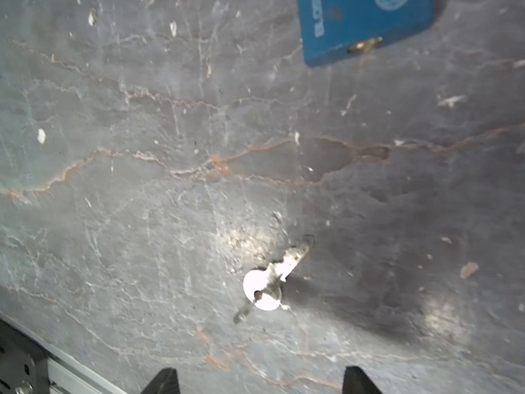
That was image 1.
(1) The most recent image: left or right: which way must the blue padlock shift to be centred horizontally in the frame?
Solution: left
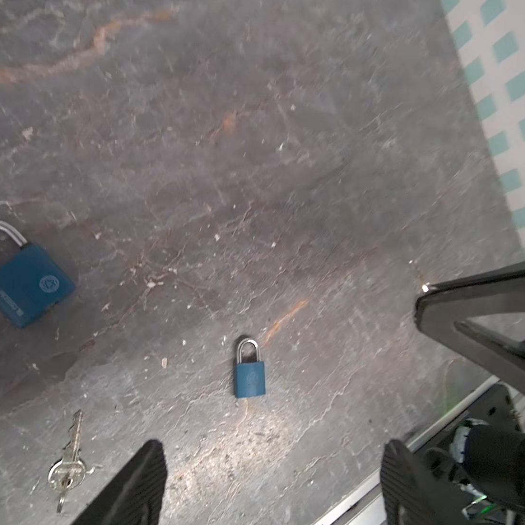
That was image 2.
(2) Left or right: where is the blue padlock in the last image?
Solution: left
